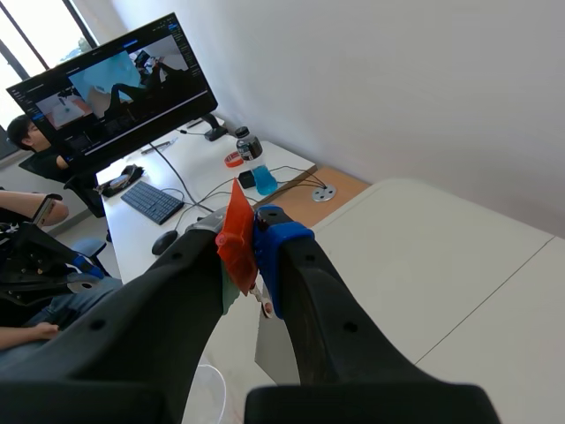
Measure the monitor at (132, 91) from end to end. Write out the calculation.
True size ≈ 59.8 cm
Edges: (43, 134), (197, 61)
Apparent size = sqrt((197 - 43)^2 + (134 - 61)^2) = 170 px
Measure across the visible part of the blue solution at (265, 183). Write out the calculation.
True size ≈ 9.1 cm
Edges: (257, 167), (270, 193)
Apparent size = sqrt((270 - 257)^2 + (193 - 167)^2) = 29 px
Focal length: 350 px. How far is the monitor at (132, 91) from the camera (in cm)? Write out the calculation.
Distance from the camera = focal length * true size / apparent size = 350 * 59.8 / 170 = 123.1 cm
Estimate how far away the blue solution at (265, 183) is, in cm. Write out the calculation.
Distance from the camera = focal length * true size / apparent size = 350 * 9.1 / 29 = 109.8 cm
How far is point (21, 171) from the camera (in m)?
2.742
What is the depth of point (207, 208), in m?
1.084
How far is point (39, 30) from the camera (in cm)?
270.5
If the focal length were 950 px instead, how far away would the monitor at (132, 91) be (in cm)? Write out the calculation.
Distance from the camera = focal length * true size / apparent size = 950 * 59.8 / 170 = 334.2 cm
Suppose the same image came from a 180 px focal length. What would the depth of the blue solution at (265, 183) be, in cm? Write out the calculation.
Distance from the camera = focal length * true size / apparent size = 180 * 9.1 / 29 = 56.5 cm
